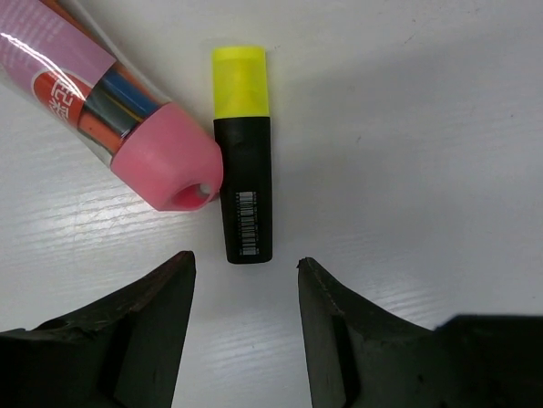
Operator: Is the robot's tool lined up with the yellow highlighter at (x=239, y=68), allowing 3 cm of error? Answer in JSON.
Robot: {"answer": false}
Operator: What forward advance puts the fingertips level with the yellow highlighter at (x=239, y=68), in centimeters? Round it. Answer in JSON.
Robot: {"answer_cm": 8}
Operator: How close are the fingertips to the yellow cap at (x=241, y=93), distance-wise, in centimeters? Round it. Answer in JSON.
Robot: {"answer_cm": 8}
